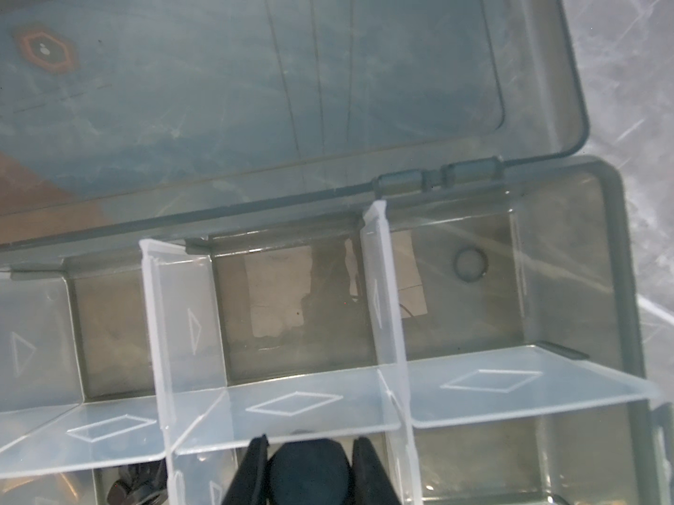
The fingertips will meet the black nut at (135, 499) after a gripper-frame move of 7.5 cm to the left, 5.6 cm down and 2.1 cm forward.
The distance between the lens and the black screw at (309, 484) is 7.2 cm.
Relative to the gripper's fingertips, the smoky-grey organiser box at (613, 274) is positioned 9.6 cm to the right, 4.3 cm up and 2.6 cm forward.
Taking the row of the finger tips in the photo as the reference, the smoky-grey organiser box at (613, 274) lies above it.
